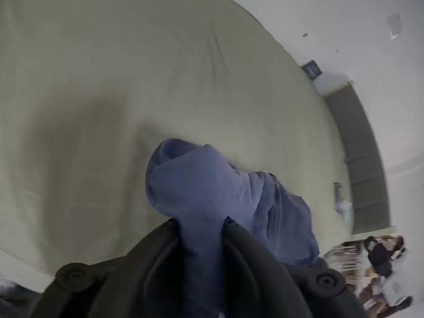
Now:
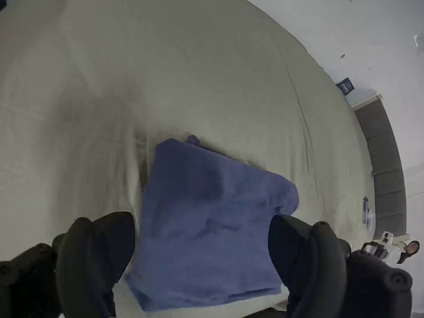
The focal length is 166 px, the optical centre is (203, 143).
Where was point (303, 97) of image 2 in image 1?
[233, 42]
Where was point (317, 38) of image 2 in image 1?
[277, 17]
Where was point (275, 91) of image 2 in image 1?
[181, 22]
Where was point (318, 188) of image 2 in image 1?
[240, 126]
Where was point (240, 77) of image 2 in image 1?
[135, 5]
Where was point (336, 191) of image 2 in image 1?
[283, 149]
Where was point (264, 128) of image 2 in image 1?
[145, 37]
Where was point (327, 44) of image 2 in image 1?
[289, 24]
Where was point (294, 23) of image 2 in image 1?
[251, 1]
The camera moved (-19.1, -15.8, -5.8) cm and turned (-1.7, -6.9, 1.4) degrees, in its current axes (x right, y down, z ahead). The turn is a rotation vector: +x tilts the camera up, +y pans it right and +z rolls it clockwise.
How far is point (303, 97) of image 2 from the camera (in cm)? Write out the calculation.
Same point in image 1: (233, 42)
Lens distortion: too large to triangulate
Depth by eye ~ 45.5 cm
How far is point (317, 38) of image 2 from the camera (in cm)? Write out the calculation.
Same point in image 1: (277, 17)
Lens distortion: too large to triangulate
Depth by eye ~ 75.2 cm
